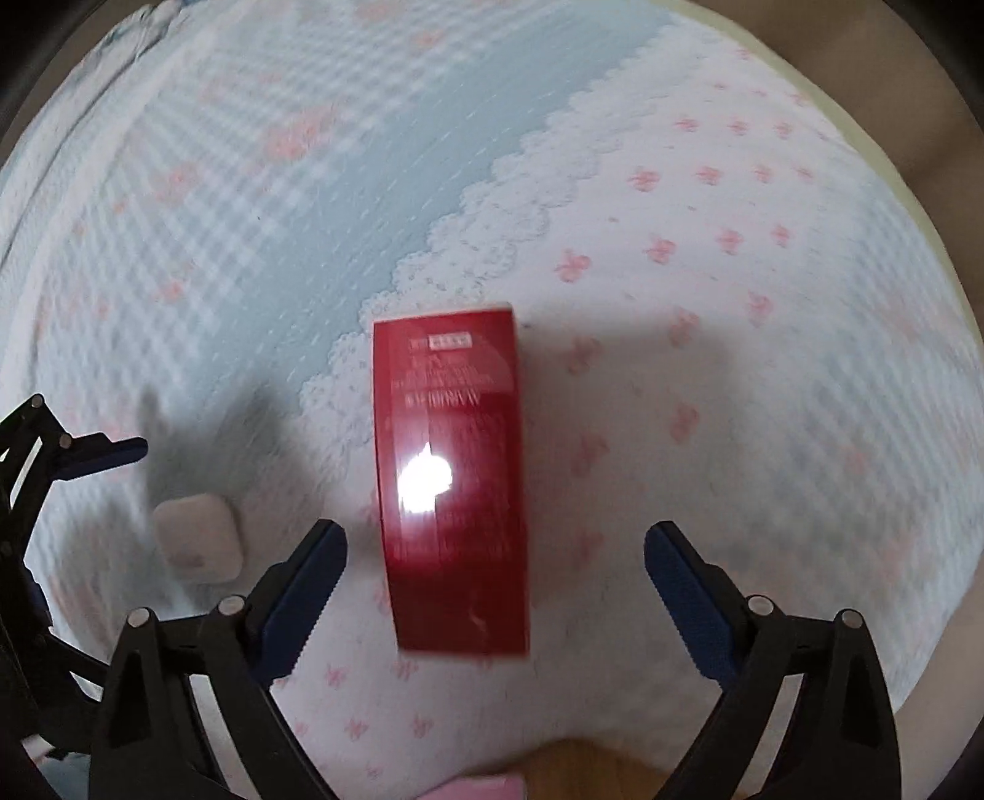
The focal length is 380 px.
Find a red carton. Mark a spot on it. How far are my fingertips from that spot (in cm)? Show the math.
Where the fingertips would meet: at (495, 523), depth ≈ 12.9 cm
Red carton: at (446, 387), depth ≈ 9.0 cm
Ahead = object depth - fingertip depth = 9.0 - 12.9 = -3.9 cm
Right of the fingertips ≈ -1.2 cm
Down from the fingertips ≈ -4.4 cm
Straight-line distance = √(ahead² + right² + down²) = √((-3.9)² + (-1.2)² + (-4.4)²) = 6.0 cm
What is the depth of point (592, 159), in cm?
13.2
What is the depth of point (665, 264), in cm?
13.0
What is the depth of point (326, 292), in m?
0.138
